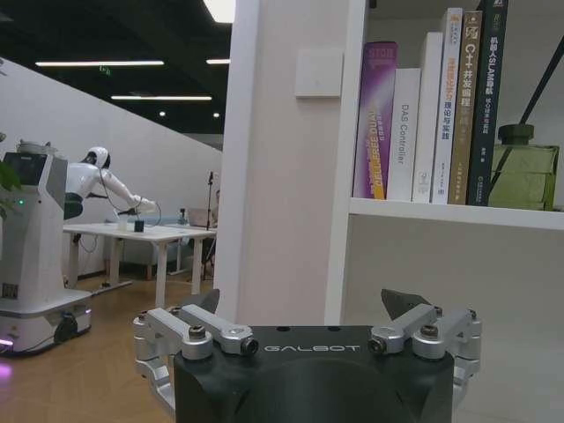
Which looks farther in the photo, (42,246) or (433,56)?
(42,246)

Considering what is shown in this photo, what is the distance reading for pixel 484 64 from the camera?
0.401m

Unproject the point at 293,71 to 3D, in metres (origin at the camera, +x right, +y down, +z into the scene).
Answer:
(0.022, -0.270, 0.646)

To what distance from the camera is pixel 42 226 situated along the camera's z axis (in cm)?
208.7

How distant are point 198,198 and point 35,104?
8.990 ft

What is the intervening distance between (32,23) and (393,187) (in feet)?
22.332

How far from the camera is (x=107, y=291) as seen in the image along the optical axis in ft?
11.614

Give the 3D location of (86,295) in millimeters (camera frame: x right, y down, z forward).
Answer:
(-1398, 576, 2474)

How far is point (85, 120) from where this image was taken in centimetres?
375.5

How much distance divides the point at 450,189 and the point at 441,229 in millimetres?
193

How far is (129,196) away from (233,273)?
7.362ft

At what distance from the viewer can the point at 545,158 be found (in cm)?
43.6

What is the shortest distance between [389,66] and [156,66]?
6.757 meters

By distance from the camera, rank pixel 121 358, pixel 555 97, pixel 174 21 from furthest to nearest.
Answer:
1. pixel 174 21
2. pixel 121 358
3. pixel 555 97

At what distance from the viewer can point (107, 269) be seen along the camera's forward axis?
4.102 metres

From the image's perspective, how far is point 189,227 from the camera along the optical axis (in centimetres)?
400.4

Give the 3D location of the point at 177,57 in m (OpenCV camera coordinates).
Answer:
(-1.694, -2.587, 5.628)

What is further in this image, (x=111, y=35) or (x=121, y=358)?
(x=111, y=35)

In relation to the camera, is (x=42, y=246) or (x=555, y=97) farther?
(x=42, y=246)

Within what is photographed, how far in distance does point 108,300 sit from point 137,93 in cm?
441.1

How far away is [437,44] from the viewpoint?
41.1 centimetres

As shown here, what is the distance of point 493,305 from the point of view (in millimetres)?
566

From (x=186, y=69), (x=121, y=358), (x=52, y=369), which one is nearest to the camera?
(x=52, y=369)
